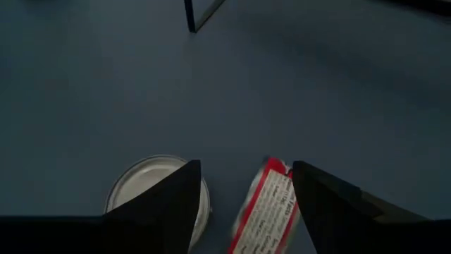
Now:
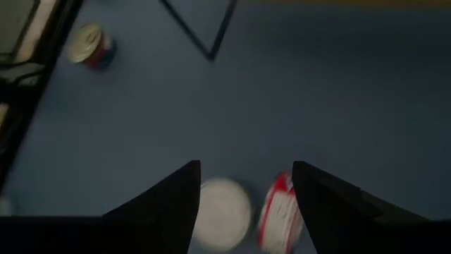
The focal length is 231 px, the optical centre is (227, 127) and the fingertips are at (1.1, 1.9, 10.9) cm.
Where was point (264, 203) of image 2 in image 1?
[248, 191]
